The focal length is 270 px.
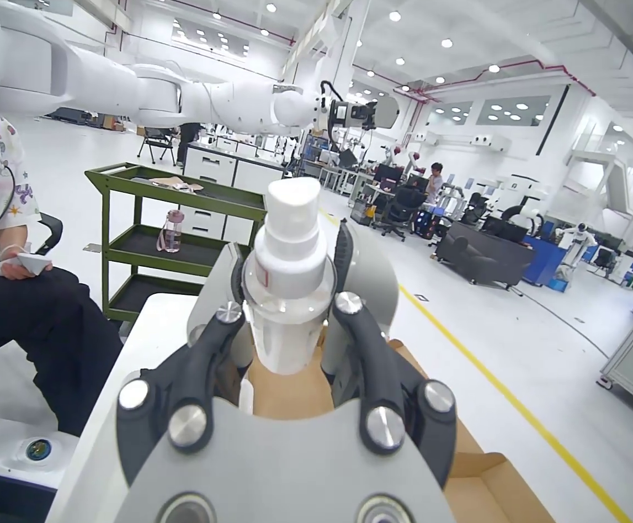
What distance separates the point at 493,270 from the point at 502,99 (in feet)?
15.420

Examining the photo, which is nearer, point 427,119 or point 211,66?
point 211,66

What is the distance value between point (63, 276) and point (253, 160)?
1303 mm

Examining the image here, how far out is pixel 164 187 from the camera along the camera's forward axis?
37.48 inches

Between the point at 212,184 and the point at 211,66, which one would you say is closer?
the point at 212,184

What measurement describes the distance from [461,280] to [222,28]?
6.956m

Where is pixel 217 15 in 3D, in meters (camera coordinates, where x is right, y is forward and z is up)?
(-2.183, 5.126, 5.417)

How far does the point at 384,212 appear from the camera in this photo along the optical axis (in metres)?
4.553

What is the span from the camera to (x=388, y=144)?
591.7cm

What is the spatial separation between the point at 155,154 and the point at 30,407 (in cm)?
435.8

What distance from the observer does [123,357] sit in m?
0.517

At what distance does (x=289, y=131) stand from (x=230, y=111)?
141 mm

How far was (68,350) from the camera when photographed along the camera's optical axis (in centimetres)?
56.2

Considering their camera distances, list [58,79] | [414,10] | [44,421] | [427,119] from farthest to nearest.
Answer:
1. [427,119]
2. [414,10]
3. [44,421]
4. [58,79]

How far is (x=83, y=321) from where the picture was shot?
1.872ft

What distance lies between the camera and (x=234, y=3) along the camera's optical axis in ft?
16.234

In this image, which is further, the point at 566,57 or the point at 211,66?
the point at 211,66

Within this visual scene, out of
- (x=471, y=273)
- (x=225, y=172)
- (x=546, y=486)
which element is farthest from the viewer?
(x=471, y=273)

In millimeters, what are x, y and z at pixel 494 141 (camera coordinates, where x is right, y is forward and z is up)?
(3836, 5544, 2583)

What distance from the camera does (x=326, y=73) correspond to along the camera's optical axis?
4.034 m

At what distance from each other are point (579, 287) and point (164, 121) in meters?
6.535

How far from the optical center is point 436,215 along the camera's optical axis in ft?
15.823

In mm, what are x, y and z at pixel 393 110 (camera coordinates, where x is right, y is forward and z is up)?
(156, 522, 308)
